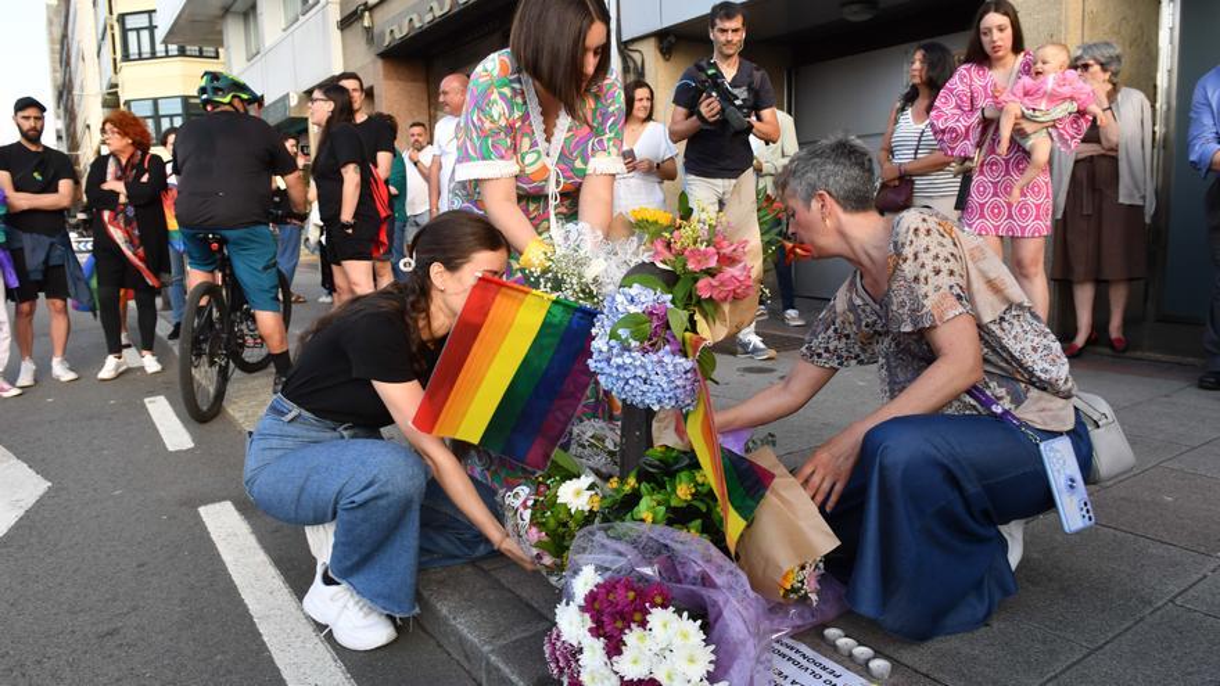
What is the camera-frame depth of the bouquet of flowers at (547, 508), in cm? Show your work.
Edges: (522, 544), (601, 480)
Physical size across the view ≈ 27.4 cm
Size in pixels = √((601 − 522)² + (544 − 480)²) = 102 px
Focal length ≈ 900 px
Distance = focal length × physical size / size in pixels = 900 × 27.4 / 102 = 241.8 cm
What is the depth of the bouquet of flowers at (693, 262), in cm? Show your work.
Edges: (648, 208), (712, 322)
Physical size across the view ≈ 31.0 cm
Size in pixels = √((712 − 648)² + (322 − 208)²) = 131 px
Distance = focal length × physical size / size in pixels = 900 × 31.0 / 131 = 213.0 cm
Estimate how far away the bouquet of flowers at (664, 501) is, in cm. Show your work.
Edges: (601, 500), (724, 533)
Physical size across the view ≈ 31.5 cm
Size in pixels = √((724 − 601)² + (533 − 500)²) = 127 px
Distance = focal length × physical size / size in pixels = 900 × 31.5 / 127 = 223.2 cm
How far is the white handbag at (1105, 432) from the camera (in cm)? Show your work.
Edges: (1084, 391), (1100, 484)
Physical size across the view ≈ 27.1 cm
Size in pixels = √((1100 − 1084)² + (484 − 391)²) = 94 px
Distance = focal length × physical size / size in pixels = 900 × 27.1 / 94 = 259.5 cm
